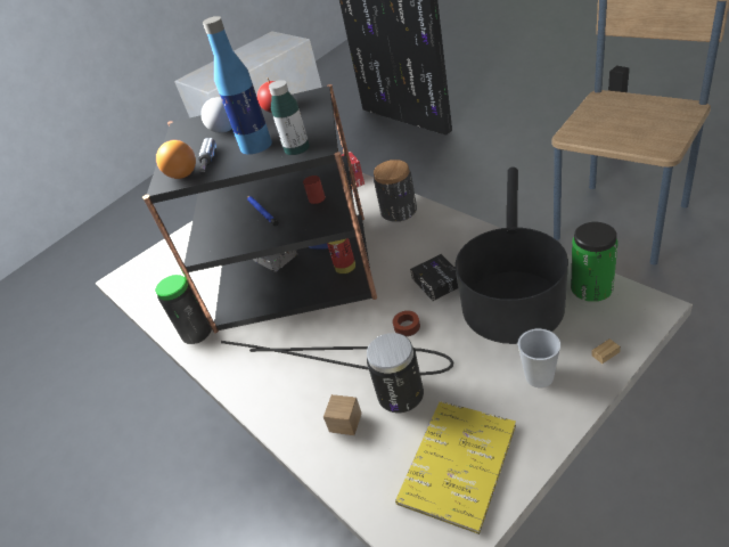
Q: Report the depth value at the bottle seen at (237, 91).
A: 3 feet
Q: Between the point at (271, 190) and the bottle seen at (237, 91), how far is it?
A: 1 foot
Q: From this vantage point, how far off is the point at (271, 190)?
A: 4 feet
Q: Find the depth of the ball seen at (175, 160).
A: 3 feet
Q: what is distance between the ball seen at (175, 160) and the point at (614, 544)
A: 5 feet
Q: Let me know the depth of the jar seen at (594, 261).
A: 4 feet
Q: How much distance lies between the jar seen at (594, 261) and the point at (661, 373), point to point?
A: 4 feet
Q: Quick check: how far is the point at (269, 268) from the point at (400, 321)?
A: 1 foot
